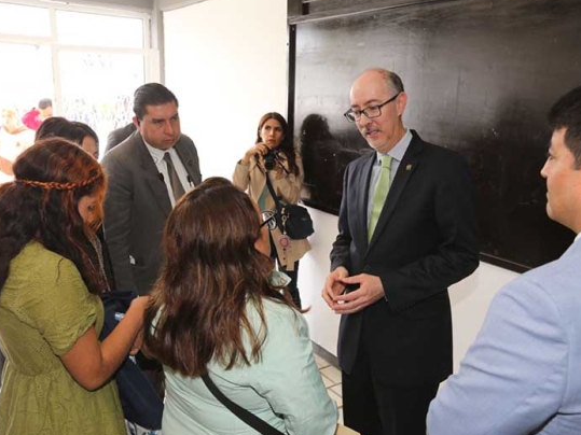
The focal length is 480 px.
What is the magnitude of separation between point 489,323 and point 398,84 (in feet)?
3.95

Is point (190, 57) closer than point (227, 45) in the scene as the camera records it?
No

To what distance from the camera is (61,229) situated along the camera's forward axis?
126 centimetres

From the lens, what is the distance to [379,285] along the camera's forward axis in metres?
1.57

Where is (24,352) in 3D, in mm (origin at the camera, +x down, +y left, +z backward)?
(345, 677, -1256)

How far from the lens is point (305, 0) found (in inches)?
125

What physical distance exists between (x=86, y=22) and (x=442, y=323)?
18.1 feet

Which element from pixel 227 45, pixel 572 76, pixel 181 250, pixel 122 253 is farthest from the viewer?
pixel 227 45

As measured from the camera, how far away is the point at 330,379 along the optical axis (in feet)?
10.2

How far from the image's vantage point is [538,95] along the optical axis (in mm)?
1869

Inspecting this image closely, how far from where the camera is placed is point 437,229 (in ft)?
5.33

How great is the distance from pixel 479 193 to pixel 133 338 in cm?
164

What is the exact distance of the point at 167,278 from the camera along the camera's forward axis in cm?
109

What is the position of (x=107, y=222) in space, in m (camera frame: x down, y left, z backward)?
(0.02, 0.78, -2.08)

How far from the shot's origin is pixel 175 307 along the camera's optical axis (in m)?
1.05

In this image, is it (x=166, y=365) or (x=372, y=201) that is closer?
(x=166, y=365)

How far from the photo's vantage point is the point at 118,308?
1410 millimetres

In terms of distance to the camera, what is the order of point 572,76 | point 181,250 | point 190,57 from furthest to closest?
1. point 190,57
2. point 572,76
3. point 181,250

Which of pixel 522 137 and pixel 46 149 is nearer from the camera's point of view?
pixel 46 149

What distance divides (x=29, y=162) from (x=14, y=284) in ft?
1.09

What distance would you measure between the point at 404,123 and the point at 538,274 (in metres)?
1.95

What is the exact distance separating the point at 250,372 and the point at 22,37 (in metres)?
5.57

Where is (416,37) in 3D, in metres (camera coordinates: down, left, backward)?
(-0.92, -0.65, -2.40)
